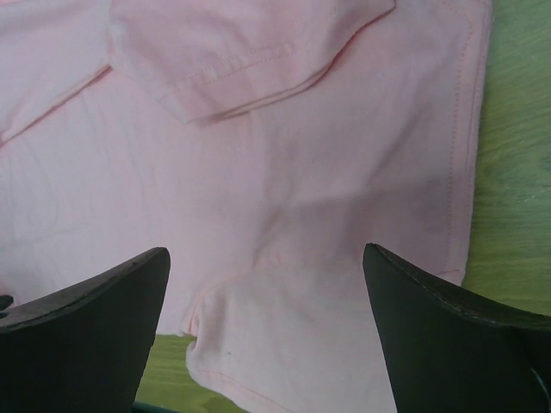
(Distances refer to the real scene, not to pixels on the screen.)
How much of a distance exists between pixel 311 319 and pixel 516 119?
6.17 inches

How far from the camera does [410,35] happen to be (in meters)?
0.15

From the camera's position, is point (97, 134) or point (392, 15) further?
point (97, 134)

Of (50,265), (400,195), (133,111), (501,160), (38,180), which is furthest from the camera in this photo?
(50,265)

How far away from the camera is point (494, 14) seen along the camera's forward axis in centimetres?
13.4

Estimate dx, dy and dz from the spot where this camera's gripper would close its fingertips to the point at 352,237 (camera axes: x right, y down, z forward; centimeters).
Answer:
(4.7, -0.3, 4.2)

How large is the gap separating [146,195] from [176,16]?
12.5 centimetres

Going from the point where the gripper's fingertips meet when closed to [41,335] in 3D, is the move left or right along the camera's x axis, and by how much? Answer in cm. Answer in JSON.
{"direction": "left", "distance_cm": 4.3}

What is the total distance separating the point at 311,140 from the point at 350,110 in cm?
2.6

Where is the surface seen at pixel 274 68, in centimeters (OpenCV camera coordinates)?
(-0.2, -7.5, 18.1)

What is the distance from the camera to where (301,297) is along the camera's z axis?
22.0 cm

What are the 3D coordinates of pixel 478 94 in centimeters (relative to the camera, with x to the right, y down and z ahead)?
(8.6, -4.9, 14.4)

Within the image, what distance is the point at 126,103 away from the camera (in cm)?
24.0

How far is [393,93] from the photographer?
159mm

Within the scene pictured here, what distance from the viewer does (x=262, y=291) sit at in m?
0.23

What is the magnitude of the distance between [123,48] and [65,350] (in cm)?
21.1

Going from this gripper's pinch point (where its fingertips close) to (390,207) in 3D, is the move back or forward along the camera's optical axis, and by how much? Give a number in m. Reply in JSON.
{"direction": "forward", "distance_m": 0.027}

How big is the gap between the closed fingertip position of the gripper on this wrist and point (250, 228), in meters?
0.07

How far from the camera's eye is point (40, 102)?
283mm

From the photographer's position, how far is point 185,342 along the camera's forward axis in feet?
0.96

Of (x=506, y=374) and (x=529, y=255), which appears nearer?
(x=506, y=374)

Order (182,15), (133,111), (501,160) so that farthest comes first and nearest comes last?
(133,111)
(182,15)
(501,160)

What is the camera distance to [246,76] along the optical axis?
0.19 metres

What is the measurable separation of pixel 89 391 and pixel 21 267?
39.5 centimetres

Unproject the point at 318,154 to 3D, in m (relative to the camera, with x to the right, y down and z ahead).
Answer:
(0.022, -0.030, 0.186)
